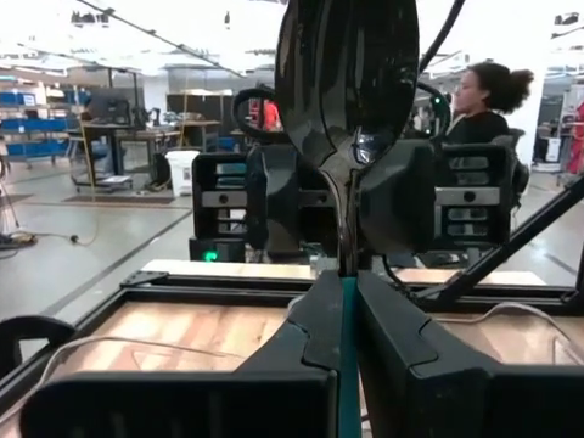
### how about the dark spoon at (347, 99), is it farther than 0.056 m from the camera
Yes

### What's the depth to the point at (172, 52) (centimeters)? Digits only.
518

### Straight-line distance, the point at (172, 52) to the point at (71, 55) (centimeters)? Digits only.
123

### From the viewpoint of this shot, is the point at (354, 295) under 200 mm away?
Yes

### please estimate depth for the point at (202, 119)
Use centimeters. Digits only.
547

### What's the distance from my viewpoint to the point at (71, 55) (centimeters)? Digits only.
506

